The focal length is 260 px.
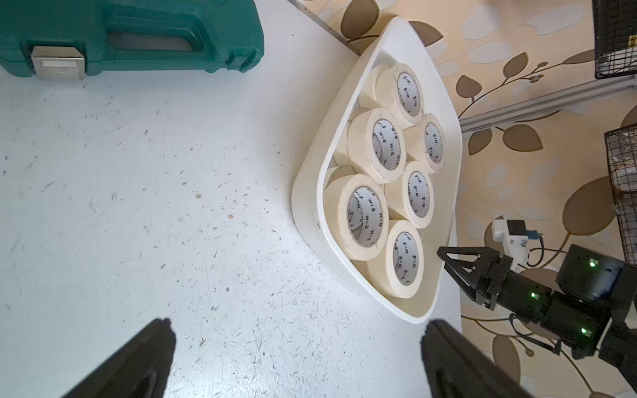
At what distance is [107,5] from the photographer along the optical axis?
20.1 centimetres

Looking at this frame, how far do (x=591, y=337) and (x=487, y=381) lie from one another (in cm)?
44.7

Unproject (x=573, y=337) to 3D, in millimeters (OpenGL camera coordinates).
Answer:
(336, -170, -381)

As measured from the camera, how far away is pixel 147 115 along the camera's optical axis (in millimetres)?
258

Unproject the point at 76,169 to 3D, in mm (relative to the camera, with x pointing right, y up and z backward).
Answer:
(-218, 24, -216)

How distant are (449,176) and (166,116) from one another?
21.28 inches

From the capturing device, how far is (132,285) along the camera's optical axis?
0.242m

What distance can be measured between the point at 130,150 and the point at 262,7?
0.274 meters

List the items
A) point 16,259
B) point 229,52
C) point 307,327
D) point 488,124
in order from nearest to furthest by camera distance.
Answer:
point 16,259
point 229,52
point 307,327
point 488,124

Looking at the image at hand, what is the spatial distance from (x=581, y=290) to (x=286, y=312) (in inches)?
15.66

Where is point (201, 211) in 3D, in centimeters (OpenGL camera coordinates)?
(-13.5, -1.3, -29.1)

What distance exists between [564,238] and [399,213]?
51.0 cm

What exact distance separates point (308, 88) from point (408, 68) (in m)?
0.186

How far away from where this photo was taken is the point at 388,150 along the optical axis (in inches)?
16.78

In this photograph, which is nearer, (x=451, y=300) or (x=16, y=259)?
(x=16, y=259)

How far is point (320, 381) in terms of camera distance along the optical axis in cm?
39.3

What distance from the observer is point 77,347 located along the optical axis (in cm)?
21.2

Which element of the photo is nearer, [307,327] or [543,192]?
[307,327]

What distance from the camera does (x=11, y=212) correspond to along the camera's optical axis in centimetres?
18.8

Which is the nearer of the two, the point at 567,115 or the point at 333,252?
the point at 333,252

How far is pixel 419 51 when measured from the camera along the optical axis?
50.5cm

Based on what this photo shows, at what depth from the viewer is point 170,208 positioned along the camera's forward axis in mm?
269

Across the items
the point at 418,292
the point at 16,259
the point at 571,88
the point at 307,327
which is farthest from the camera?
the point at 571,88
